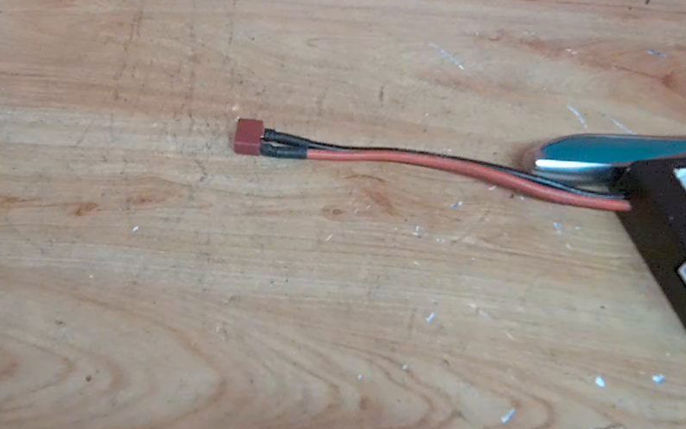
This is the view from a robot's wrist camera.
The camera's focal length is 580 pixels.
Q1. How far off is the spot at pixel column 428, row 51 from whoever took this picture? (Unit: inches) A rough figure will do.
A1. 12 inches.

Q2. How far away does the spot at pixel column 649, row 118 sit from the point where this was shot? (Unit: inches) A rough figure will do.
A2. 11 inches.

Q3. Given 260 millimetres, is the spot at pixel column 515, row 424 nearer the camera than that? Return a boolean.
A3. True

